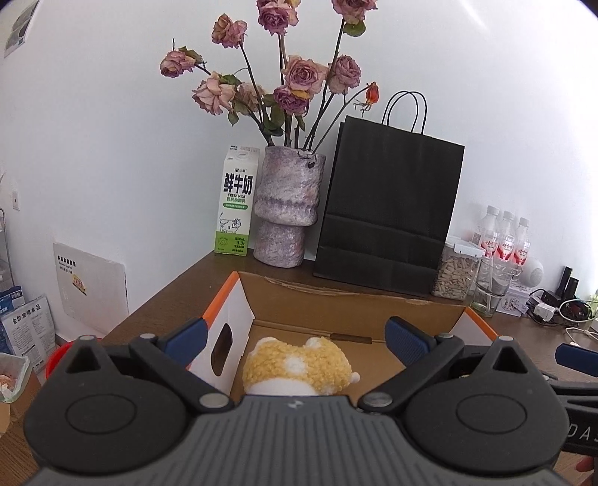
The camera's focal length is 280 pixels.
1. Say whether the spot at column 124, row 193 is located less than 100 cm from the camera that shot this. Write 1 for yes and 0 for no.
1
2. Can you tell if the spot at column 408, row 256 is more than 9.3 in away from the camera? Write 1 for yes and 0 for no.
1
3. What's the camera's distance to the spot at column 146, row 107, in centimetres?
62.0 cm.
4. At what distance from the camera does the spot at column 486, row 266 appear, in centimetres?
50.8 cm.
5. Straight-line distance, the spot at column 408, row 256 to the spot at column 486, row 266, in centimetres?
19.0 cm.
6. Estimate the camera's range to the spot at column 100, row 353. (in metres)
0.070 m.
